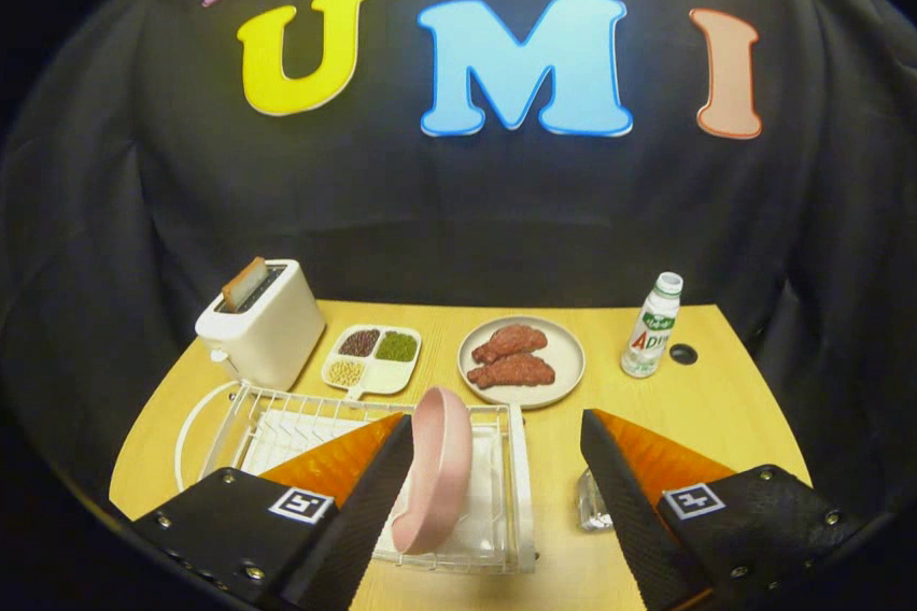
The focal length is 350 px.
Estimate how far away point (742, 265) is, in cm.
66.5
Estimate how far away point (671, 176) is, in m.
0.559
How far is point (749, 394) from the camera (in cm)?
45.3
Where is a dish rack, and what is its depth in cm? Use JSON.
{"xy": [280, 423], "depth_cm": 41.2}
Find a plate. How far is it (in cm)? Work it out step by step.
Position in the image: (562, 353)
Edges: (459, 349), (582, 372)
Apparent span = √((582 - 459)² + (372 - 349)²) = 125 px
Actual span ≈ 20.6 cm
Depth = focal length × actual span / apparent span = 350 × 20.6 / 125 = 57.7 cm
